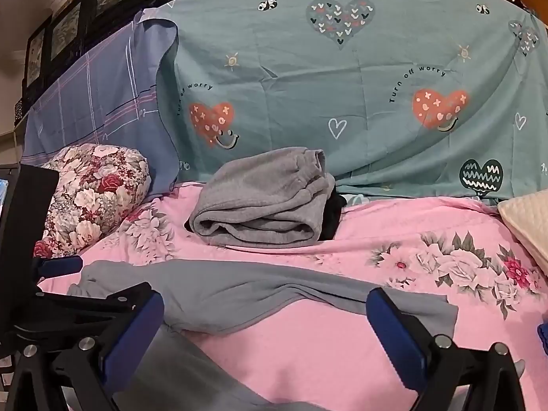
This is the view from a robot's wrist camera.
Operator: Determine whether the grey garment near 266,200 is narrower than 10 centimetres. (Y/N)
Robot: N
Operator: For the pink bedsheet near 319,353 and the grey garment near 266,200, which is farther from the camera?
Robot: the grey garment
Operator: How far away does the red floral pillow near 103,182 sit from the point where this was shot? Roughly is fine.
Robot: 53 centimetres
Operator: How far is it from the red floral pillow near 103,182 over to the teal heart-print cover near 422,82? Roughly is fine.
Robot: 83 centimetres
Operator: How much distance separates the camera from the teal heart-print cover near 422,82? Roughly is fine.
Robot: 40 centimetres
